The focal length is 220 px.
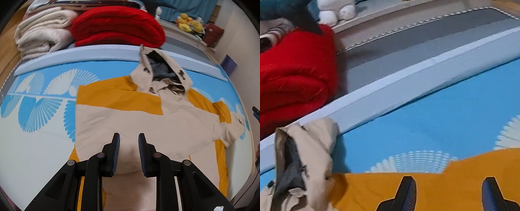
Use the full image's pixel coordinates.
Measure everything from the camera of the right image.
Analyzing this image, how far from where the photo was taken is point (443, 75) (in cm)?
58.7

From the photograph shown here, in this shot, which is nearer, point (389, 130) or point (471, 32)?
point (389, 130)

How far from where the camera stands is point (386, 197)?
0.357 meters

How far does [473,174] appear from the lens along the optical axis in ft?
0.960

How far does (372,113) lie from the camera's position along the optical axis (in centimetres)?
56.8

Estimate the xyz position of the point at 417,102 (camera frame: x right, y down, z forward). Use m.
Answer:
(0.070, -0.007, 0.554)

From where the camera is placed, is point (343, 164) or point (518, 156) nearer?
point (518, 156)

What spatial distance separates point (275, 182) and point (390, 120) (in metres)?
0.321

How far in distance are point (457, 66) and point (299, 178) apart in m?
0.497

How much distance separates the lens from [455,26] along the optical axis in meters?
0.898

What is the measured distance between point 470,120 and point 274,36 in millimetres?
707

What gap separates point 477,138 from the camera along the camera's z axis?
39.8 centimetres

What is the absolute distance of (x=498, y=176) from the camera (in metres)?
0.279

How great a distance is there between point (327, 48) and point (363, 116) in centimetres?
36.4

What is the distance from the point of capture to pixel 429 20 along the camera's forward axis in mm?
1052

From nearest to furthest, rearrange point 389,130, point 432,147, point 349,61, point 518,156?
point 518,156, point 432,147, point 389,130, point 349,61

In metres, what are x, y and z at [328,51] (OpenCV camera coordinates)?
(-0.235, -0.199, 0.780)

